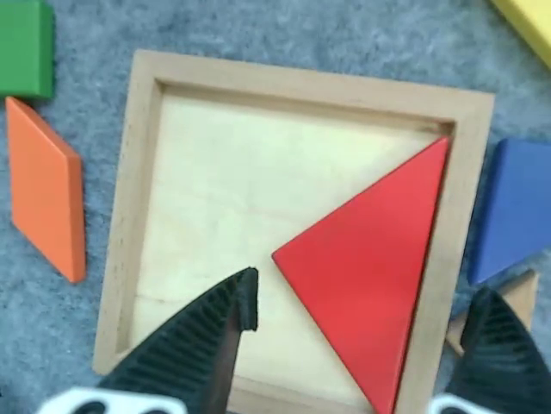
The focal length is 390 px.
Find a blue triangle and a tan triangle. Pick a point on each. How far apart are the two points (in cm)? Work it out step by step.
Blue triangle: pixel (515, 226), depth ≈ 11.7 cm
Tan triangle: pixel (519, 292), depth ≈ 11.8 cm
Gap in the image plane ≈ 2.0 cm
Depth gap = 11.8 − 11.7 = 0.1 cm
Total distance = √(gap in the image plane² + depth gap²) = √(2.0² + 0.1²) = 2.0 cm
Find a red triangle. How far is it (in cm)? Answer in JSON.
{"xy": [353, 267], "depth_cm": 12.6}
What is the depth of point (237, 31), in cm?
14.0
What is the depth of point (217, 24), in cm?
14.1
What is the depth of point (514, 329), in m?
0.093
